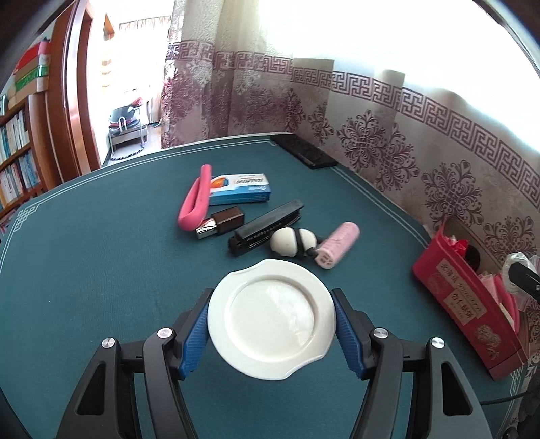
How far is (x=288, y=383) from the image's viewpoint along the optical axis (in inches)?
5.29

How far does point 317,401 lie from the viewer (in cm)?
12.4

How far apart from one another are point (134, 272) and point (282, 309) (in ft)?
0.561

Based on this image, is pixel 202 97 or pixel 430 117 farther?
pixel 202 97

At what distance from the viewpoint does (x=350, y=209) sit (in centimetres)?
30.8

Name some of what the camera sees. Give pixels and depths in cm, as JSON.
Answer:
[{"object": "blue box", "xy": [241, 188], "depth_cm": 27.4}, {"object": "pink cylinder", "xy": [337, 244], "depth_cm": 21.6}, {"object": "white plate", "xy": [271, 319], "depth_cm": 9.9}, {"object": "black remote", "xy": [303, 152], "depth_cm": 42.4}, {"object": "brown bottle", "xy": [221, 222], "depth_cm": 22.5}, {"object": "black case", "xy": [266, 224], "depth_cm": 22.1}]

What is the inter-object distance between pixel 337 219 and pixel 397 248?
10.0 cm

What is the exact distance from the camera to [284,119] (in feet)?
1.725

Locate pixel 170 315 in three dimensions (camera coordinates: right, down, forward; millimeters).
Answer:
(-92, 70, 161)

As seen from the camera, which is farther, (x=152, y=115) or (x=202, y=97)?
(x=152, y=115)

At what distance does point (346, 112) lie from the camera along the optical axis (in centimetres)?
35.3

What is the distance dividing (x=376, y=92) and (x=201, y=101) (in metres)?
0.380

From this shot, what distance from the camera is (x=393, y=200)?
1.181ft

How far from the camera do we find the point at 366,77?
0.902ft

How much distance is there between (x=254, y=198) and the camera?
279 mm

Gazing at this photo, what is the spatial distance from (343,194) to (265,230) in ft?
0.610

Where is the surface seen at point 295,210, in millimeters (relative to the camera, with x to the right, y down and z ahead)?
(27, -32, 245)

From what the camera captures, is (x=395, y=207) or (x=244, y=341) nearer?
(x=244, y=341)
